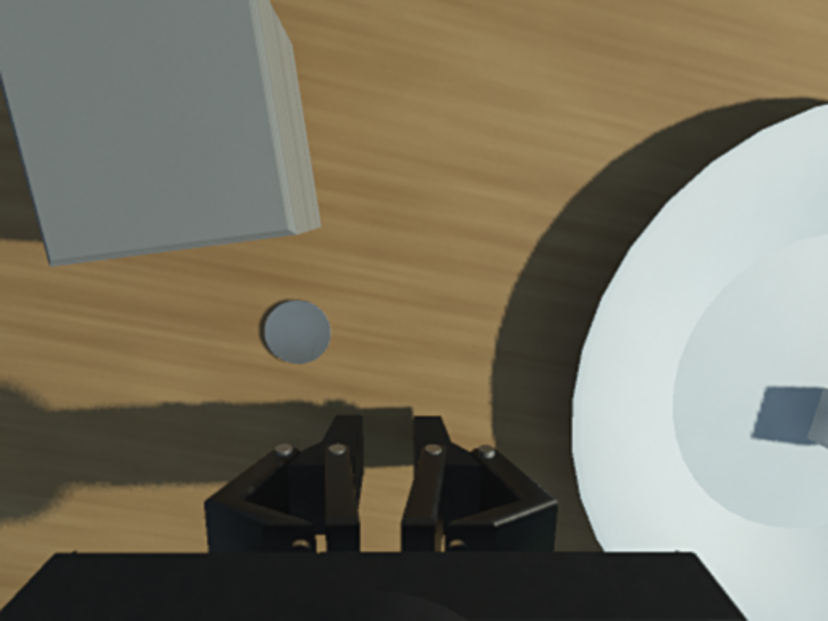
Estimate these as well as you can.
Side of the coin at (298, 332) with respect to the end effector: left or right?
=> left
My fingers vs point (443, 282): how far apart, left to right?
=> right: 1.9 cm
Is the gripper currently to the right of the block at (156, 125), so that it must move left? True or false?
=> true
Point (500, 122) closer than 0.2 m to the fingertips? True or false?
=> true
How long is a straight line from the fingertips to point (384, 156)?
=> 9.6 cm
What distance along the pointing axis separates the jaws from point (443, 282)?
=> 1.0 cm
